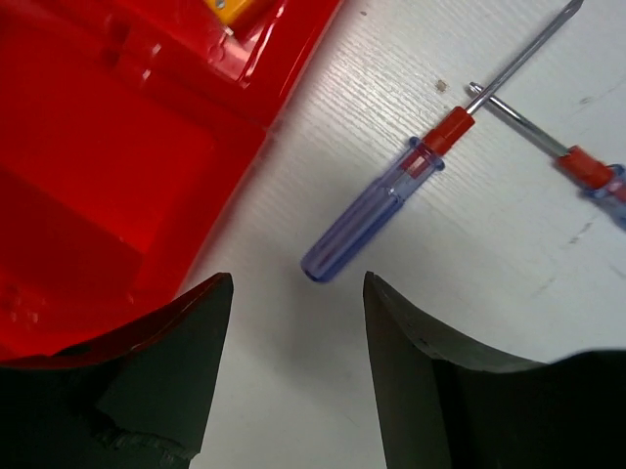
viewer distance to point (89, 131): 22.3 centimeters
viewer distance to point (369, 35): 20.0 centimeters
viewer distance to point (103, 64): 14.2 centimeters
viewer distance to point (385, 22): 19.8 centimeters
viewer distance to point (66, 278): 18.3 centimeters
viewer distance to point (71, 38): 14.0 centimeters
